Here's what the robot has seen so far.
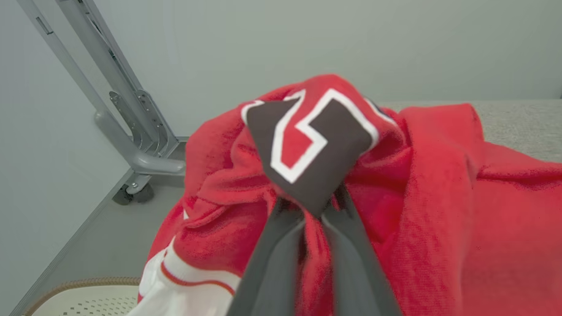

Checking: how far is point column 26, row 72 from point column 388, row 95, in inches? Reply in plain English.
That's roughly 27.8 inches.
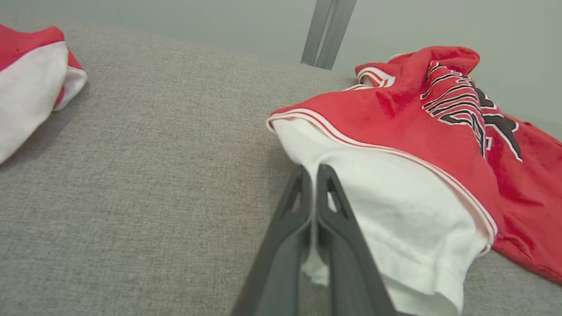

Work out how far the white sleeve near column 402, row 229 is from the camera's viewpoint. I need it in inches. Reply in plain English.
5.7 inches.
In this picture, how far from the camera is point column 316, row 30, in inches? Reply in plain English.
The camera is 25.8 inches from point column 316, row 30.
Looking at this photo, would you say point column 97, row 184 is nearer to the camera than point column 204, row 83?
Yes.
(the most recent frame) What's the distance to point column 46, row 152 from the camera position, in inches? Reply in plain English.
I'd estimate 7.4 inches.
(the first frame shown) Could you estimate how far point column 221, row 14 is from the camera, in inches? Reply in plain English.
Somewhere near 24.1 inches.
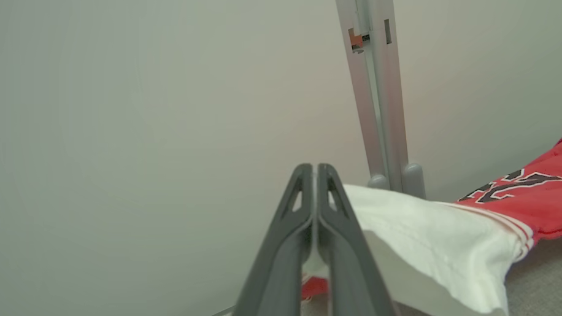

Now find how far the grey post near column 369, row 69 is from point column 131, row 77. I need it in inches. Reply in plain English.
My estimate is 13.1 inches.
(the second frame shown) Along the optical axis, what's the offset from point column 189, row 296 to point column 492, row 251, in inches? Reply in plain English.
Around 2.3 inches deeper.
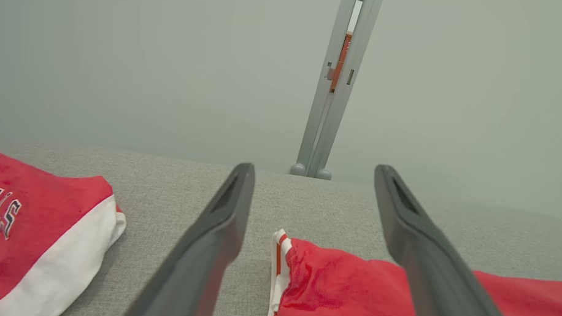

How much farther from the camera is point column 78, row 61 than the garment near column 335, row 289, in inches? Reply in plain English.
by 15.8 inches
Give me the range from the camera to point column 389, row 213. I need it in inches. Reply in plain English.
Approximately 3.4 inches.
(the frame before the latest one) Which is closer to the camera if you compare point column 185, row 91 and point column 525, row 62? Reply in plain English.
The closer one is point column 185, row 91.
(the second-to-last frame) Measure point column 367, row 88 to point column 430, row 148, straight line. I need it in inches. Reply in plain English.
Approximately 6.9 inches.
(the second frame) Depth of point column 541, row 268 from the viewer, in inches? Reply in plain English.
Around 7.7 inches.
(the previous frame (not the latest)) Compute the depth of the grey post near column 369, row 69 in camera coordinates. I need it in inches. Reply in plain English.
The camera is 17.8 inches from the grey post near column 369, row 69.
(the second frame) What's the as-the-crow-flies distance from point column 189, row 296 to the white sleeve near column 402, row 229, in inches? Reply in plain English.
That's roughly 4.3 inches.
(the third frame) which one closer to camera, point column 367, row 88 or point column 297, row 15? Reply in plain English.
It looks like point column 297, row 15 is nearer.
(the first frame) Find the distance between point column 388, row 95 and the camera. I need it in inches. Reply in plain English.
24.8 inches.
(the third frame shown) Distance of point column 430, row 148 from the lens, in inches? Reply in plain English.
20.7 inches.
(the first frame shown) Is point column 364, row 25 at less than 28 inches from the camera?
Yes.
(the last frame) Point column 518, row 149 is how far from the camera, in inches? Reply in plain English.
31.3 inches or so.
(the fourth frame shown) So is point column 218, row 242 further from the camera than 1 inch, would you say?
Yes.
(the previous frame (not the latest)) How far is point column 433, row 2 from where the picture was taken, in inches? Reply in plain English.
Estimated at 16.4 inches.
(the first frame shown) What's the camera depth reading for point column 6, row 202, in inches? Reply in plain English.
That's 22.1 inches.
